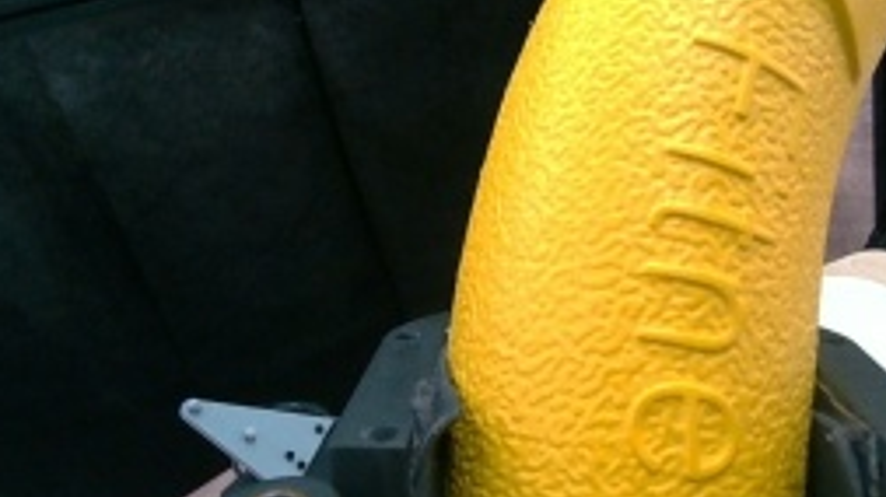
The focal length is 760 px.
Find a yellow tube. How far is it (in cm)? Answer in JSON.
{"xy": [635, 313], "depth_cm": 7.4}
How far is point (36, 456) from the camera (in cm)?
127.6
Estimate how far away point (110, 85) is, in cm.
108.4
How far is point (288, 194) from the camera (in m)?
1.238
